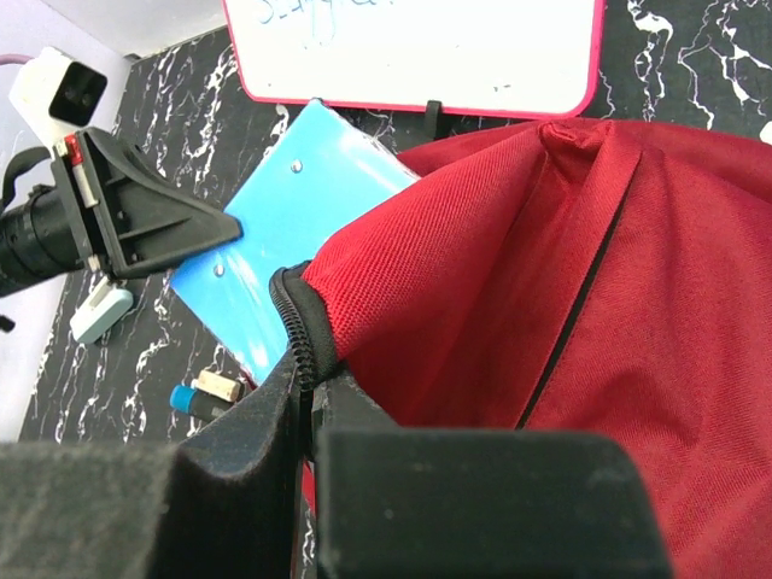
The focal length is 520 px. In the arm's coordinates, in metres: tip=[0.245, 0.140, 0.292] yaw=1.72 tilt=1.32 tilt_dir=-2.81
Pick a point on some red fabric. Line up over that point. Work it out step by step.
Red fabric: at (702, 367)
Where the gripper would land: (556, 443)
Offset right in the picture ≈ 0.094 m
Offset up in the picture ≈ 0.022 m
Picture right, in the arm's axes = (cos(yaw), sin(yaw)) = (cos(1.72), sin(1.72)) = (-0.149, 0.989)
Picture up, in the arm's axes = (-sin(yaw), cos(yaw)) = (-0.989, -0.149)
Move = offset right · picture right + offset up · picture up = 0.094 · (-0.149, 0.989) + 0.022 · (-0.989, -0.149) = (-0.036, 0.090) m
Target = tip + move = (0.245, 0.140) + (-0.036, 0.090) = (0.209, 0.230) m
Length of the move = √((-0.036)² + 0.090²) = 0.097 m
Already lined up (within 0.02 m)? 0.097 ≥ 0.02, so no
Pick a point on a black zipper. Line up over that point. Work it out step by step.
Black zipper: at (600, 253)
Where the gripper would land: (556, 443)
Offset right in the picture ≈ 0.063 m
Offset up in the picture ≈ 0.081 m
Picture right, in the arm's axes = (cos(yaw), sin(yaw)) = (cos(1.72), sin(1.72)) = (-0.149, 0.989)
Picture up, in the arm's axes = (-sin(yaw), cos(yaw)) = (-0.989, -0.149)
Move = offset right · picture right + offset up · picture up = 0.063 · (-0.149, 0.989) + 0.081 · (-0.989, -0.149) = (-0.089, 0.050) m
Target = tip + move = (0.245, 0.140) + (-0.089, 0.050) = (0.156, 0.190) m
Length of the move = √((-0.089)² + 0.050²) = 0.102 m
Already lined up (within 0.02 m)? 0.102 ≥ 0.02, so no
